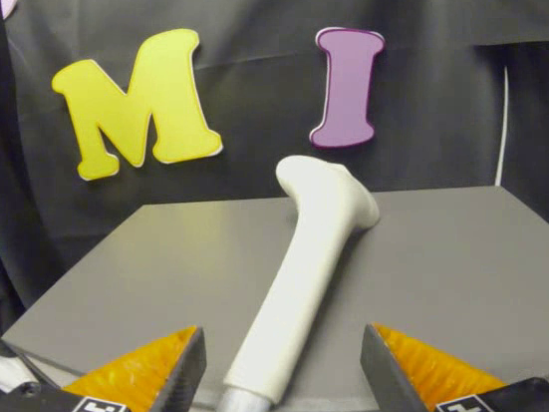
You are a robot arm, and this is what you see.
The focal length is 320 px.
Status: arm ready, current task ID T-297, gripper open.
Estimate depth: the point near column 294, row 291. Measure in centimeters.
17.1
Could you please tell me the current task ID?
The current task ID is T-297.
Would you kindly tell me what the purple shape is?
It is a capital letter I.
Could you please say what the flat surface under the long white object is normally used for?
Putting things on
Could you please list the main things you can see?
Two letters, a long white object, a grey surface, dark fabric and gripper fingers
